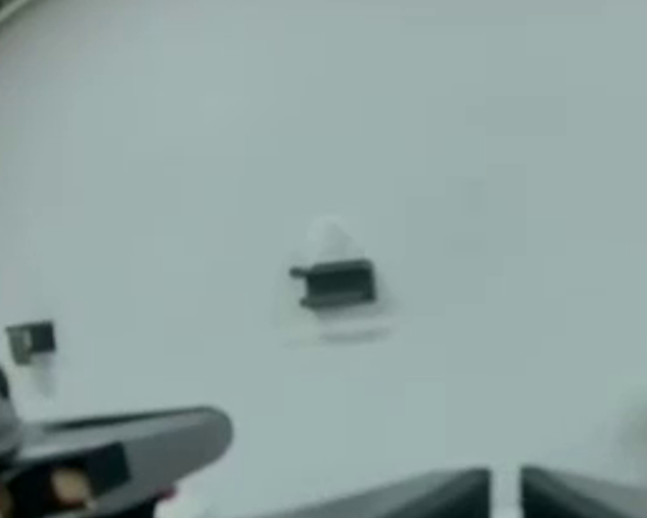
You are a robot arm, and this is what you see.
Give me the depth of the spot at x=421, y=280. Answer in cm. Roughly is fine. Roughly 88 centimeters from the viewpoint.
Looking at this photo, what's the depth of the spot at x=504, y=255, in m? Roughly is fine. That's 0.82 meters.
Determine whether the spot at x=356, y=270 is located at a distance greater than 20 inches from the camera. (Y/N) Y
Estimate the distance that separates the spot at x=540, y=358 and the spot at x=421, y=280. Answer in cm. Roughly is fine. Roughly 35 centimeters in a straight line.
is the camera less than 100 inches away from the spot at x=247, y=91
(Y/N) Y
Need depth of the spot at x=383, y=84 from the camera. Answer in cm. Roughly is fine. I'd estimate 96 centimeters.
